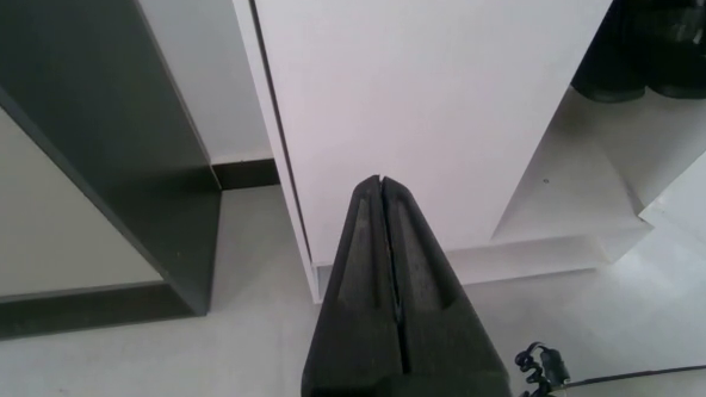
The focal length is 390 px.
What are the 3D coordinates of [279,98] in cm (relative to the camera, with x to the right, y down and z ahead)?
(-5.9, -8.1, 31.5)

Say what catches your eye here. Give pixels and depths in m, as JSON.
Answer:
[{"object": "pale floor", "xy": [149, 368], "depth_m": 0.580}]

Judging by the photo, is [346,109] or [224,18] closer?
[346,109]

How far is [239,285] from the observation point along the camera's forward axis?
65.6cm

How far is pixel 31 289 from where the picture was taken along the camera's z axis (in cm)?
48.6

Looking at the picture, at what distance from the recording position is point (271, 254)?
691 mm

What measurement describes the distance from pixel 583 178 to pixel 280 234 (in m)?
0.507

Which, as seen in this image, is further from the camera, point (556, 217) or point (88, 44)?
point (556, 217)

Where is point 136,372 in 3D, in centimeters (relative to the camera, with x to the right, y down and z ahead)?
(-32.7, 26.3, 57.6)

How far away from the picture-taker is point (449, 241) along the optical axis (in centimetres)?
52.7

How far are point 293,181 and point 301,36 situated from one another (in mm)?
162

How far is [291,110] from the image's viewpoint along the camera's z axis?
0.326m

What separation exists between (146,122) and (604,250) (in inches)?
28.34

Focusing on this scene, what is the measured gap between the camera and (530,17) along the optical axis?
285 mm

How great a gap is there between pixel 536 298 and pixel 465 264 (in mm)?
128

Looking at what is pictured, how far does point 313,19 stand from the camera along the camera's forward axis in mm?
267

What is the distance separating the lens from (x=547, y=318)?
621mm
